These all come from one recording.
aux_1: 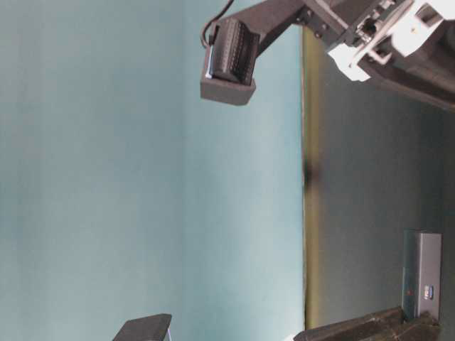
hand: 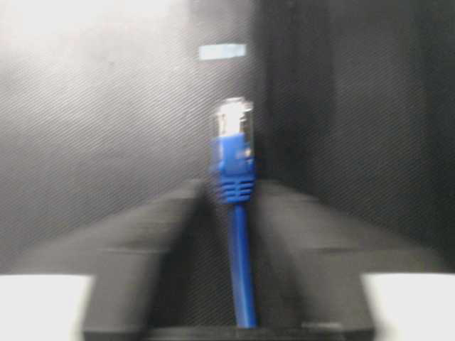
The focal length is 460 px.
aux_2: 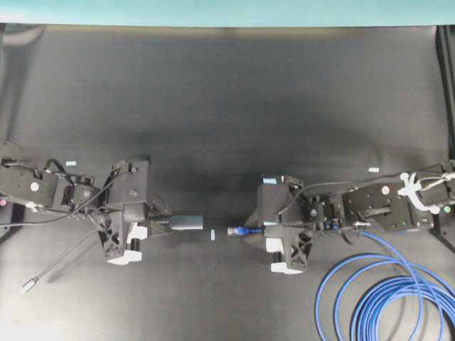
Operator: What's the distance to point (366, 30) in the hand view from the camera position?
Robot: ~7.0 in
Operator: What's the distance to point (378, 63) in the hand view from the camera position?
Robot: ~6.9 in
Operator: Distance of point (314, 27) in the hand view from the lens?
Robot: ~7.0 in
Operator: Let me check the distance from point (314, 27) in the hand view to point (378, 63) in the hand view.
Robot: ~1.1 in
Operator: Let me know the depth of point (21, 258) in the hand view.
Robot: ~6.7 in
